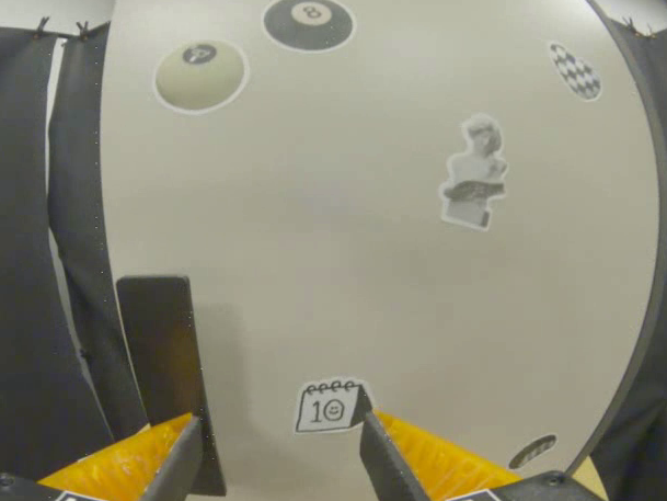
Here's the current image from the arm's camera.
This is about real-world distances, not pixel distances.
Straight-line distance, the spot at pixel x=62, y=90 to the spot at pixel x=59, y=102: 4 cm.
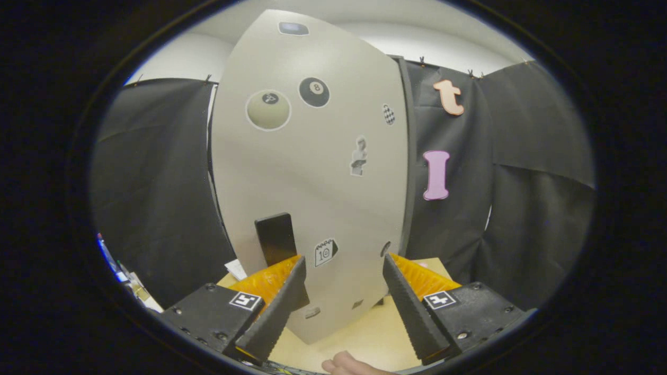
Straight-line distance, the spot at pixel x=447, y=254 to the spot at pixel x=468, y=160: 69 cm.
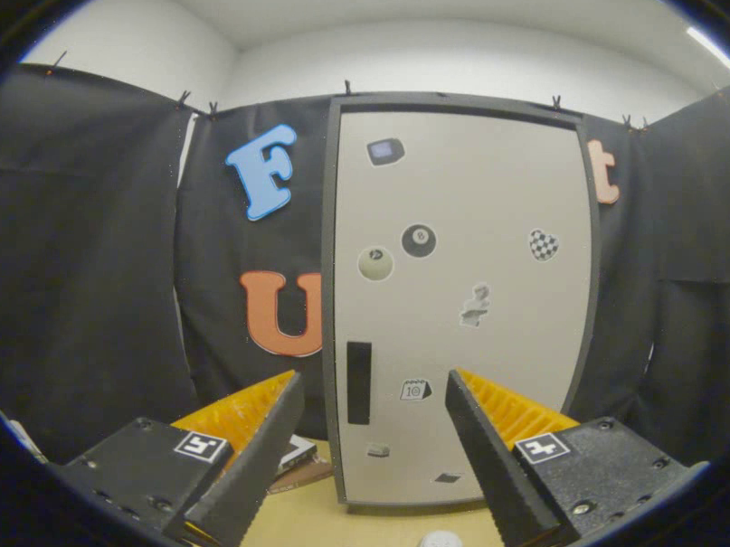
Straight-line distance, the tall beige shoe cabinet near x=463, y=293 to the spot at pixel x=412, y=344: 10 cm.
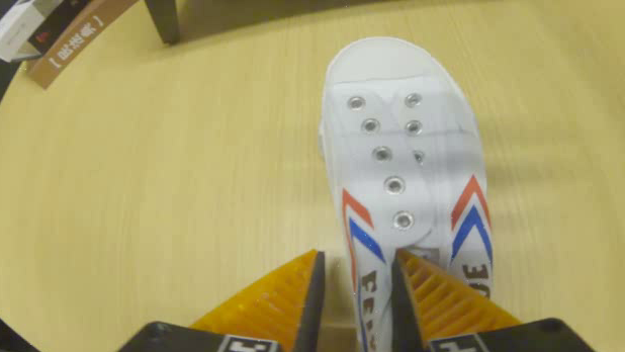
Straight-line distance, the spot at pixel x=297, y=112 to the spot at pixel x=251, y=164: 5 cm.
